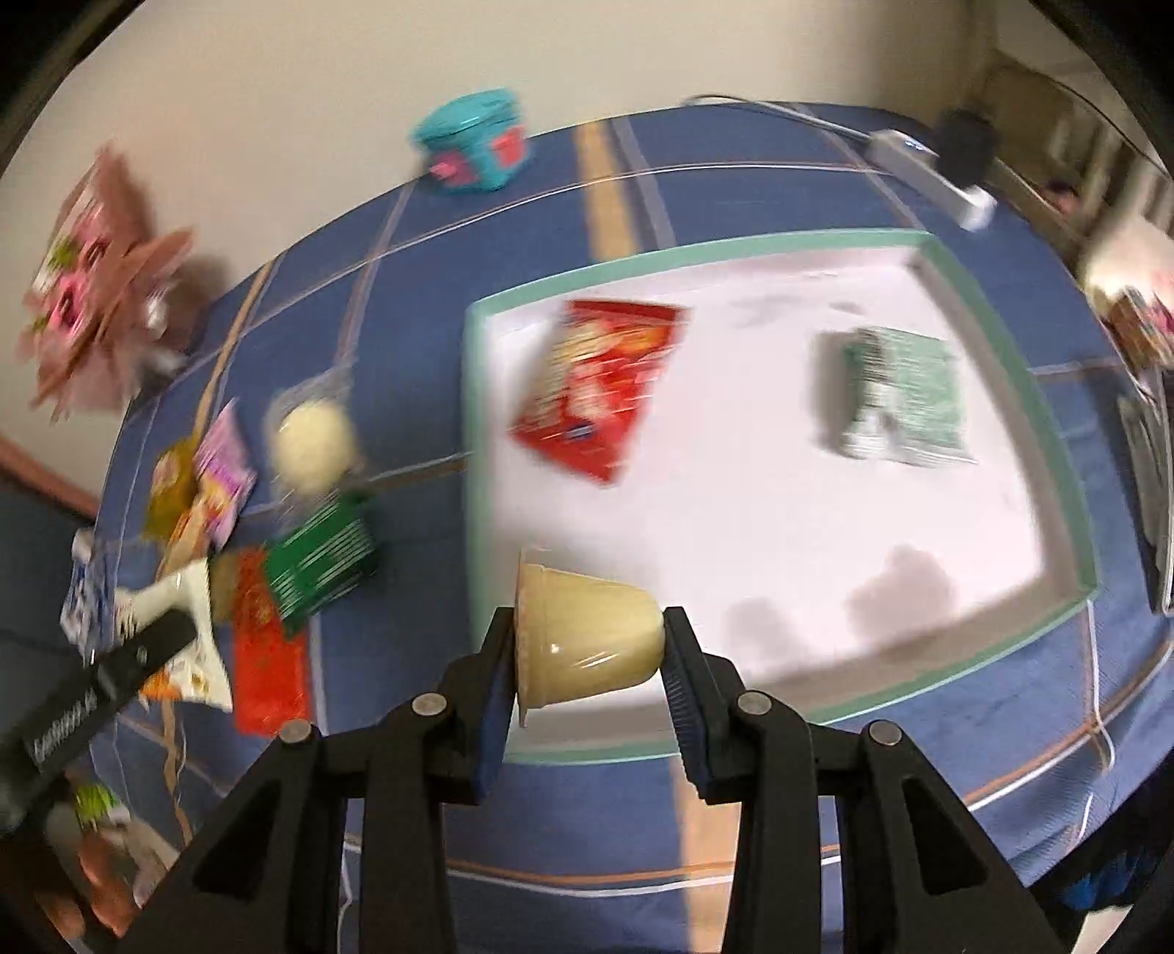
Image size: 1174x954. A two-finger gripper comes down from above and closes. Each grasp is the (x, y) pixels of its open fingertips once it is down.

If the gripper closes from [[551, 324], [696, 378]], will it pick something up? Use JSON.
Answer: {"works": true}

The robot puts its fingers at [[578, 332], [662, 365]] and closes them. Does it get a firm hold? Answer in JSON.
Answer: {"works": false, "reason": "too_narrow"}

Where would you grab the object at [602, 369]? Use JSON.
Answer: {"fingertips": [[548, 346], [699, 385]]}

